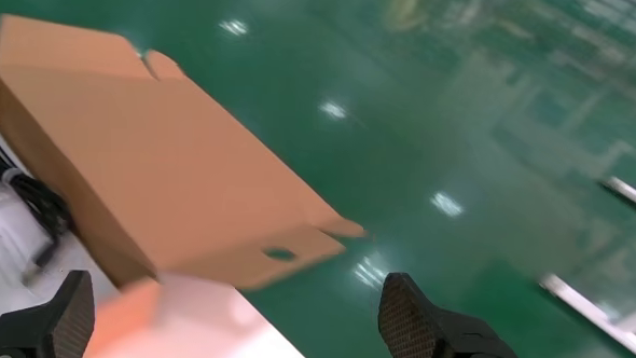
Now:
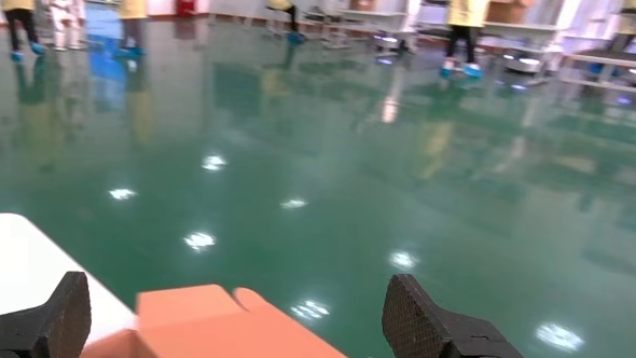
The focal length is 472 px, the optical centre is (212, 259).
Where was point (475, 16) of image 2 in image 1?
out of view
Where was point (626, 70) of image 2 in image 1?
out of view
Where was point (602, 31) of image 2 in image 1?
out of view
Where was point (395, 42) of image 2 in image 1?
out of view
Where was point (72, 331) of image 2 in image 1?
on the gripper
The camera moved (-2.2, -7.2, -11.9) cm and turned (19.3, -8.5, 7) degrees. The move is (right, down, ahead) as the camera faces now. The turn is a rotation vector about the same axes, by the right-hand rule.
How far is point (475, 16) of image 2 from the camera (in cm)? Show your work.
Match in image 1: out of view, so can't triangulate
Estimated depth ≈ 499.3 cm
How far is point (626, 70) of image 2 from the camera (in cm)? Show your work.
Match in image 1: out of view, so can't triangulate
Estimated depth ≈ 496.2 cm
